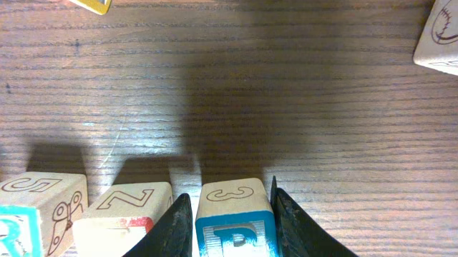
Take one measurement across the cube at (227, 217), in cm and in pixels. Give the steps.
True span ≈ 2.7 cm
Endpoints: (196, 218), (273, 217)
Span in the image = √((273 - 196)² + (218 - 217)²) = 77 px
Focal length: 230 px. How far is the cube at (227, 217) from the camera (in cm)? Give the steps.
Depth = focal length × true span / span in the image = 230 × 2.7 / 77 = 8.1 cm
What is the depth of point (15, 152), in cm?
10.9
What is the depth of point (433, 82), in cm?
10.5
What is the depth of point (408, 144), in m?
0.11
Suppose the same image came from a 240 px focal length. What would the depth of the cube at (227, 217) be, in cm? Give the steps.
Depth = focal length × true span / span in the image = 240 × 2.7 / 77 = 8.4 cm
